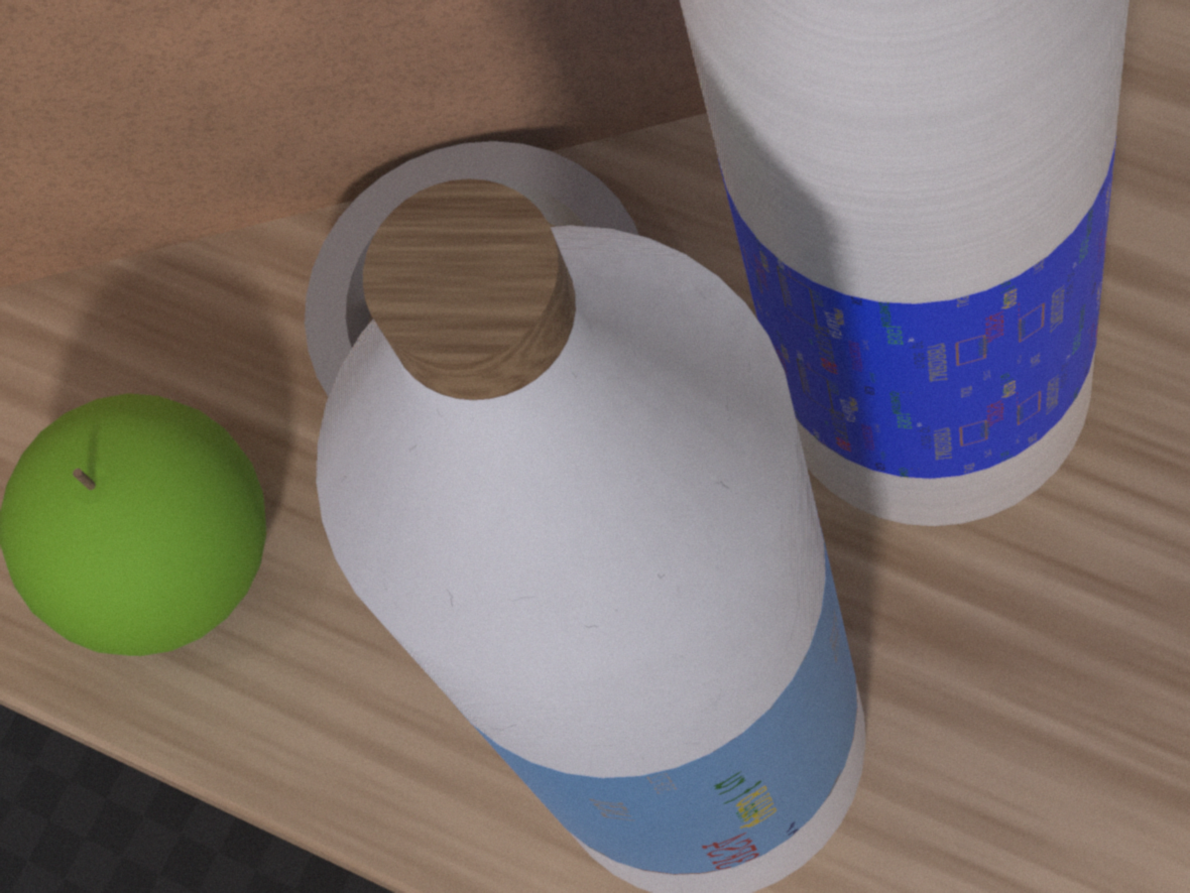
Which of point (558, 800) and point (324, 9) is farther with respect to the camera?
point (324, 9)

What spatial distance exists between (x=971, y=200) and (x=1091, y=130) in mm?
30

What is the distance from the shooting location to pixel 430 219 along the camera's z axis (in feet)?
1.175

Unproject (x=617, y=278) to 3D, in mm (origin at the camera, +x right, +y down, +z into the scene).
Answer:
(4, -28, 393)

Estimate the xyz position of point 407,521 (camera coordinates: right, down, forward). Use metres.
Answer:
(-0.032, 0.013, 0.397)

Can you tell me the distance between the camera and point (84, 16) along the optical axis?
1.974 ft

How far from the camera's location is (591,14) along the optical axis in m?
0.645

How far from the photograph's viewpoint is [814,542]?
46.4cm

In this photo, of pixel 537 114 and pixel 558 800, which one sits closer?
pixel 558 800

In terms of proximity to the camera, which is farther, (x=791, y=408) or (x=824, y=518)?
(x=824, y=518)

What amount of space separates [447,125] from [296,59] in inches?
2.44

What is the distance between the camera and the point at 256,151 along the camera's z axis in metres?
0.679

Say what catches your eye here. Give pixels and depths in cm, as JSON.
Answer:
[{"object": "bottle", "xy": [597, 535], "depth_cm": 39.0}]

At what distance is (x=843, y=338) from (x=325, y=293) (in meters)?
0.196

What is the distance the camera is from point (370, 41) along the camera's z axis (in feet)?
2.090

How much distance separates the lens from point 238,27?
619mm

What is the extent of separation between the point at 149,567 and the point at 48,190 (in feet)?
0.411

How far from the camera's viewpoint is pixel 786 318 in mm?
552
